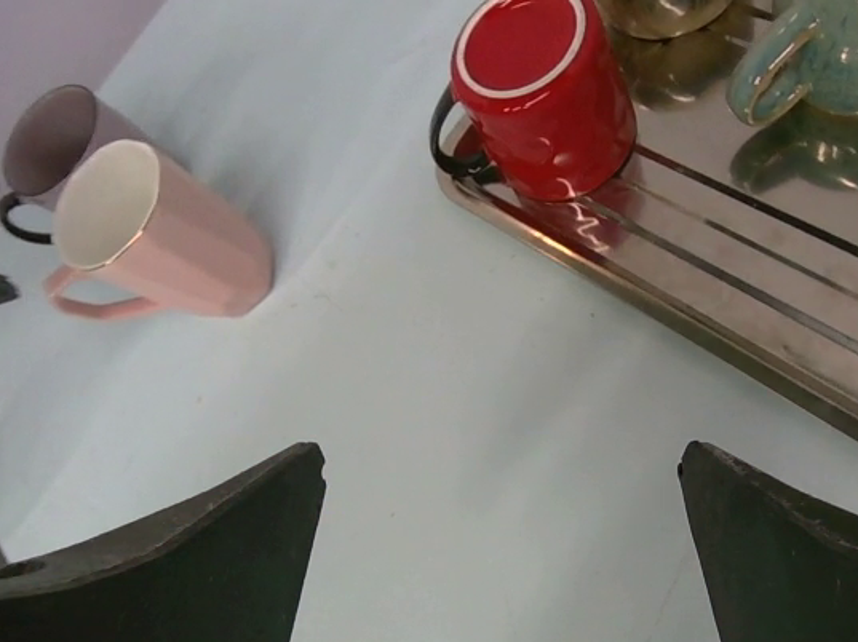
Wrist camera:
If you cropped inward from the left edge of this photo, which would be cut off first, the red mug near (539, 87) or the teal mug near (852, 56)?
=> the red mug
Would tapping the tray near (826, 251) from the right move it closer to the middle of the image?
=> yes
Which half of the picture (left or right) would you mask so that the part of the tray near (826, 251) disappears?
=> right
Which way does the red mug near (539, 87) slide in the picture if it's pulled away from the teal mug near (852, 56), left or right?
=> left
